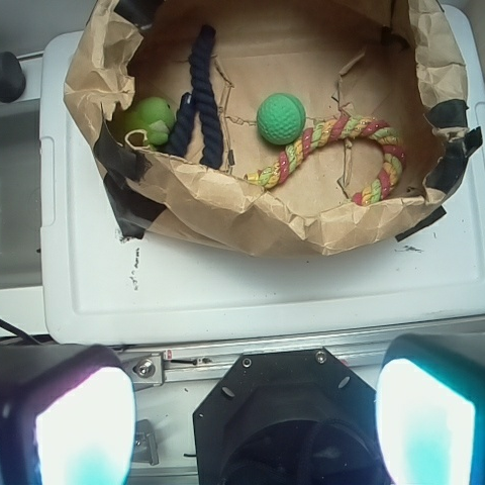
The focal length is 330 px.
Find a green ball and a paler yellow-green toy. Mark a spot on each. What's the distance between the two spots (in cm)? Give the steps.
Green ball: at (282, 119), depth ≈ 27.4 cm
Paler yellow-green toy: at (147, 119), depth ≈ 26.5 cm
Difference across the image ≈ 11.0 cm
Depth difference = 27.4 − 26.5 = 0.9 cm
Total distance = √(difference across the image² + depth difference²) = √(11.0² + 0.9²) = 11.0 cm
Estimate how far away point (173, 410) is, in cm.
29.1
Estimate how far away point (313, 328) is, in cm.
28.5
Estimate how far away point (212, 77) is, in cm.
29.4
